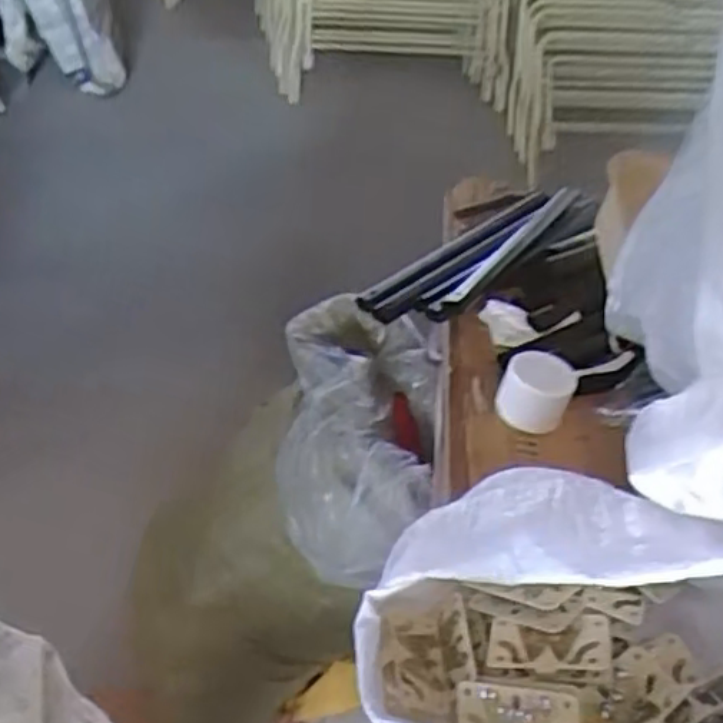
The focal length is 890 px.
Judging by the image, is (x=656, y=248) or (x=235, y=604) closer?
(x=656, y=248)

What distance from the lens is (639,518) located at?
0.603m

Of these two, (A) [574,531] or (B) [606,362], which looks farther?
(B) [606,362]

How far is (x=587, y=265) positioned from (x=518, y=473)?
0.431 m

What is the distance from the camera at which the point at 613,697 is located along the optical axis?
22.44 inches

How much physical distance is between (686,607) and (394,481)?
573mm

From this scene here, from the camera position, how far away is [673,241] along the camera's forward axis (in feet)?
2.709

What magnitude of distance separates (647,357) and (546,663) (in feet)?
1.216

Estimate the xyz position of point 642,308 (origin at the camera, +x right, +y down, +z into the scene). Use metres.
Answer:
(0.266, -0.049, 0.849)

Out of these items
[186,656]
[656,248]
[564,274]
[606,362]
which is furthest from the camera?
[186,656]

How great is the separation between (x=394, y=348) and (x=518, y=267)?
39.1 cm

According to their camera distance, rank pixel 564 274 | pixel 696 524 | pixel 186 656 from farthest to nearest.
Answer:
pixel 186 656 → pixel 564 274 → pixel 696 524

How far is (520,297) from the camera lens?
1.050m

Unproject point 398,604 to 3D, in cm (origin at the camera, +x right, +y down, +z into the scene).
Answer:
(2.8, 18.1, 64.9)

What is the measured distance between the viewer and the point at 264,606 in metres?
1.285

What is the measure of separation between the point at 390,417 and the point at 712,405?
0.813 meters

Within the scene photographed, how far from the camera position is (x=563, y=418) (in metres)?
0.849

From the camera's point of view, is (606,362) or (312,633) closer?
(606,362)

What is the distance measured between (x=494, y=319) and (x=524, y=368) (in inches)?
5.95

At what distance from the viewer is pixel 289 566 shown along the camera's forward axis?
3.997 ft

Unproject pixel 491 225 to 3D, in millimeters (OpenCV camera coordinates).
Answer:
(157, -163, 1089)

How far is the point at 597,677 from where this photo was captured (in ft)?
1.862

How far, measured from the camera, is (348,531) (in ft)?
3.856
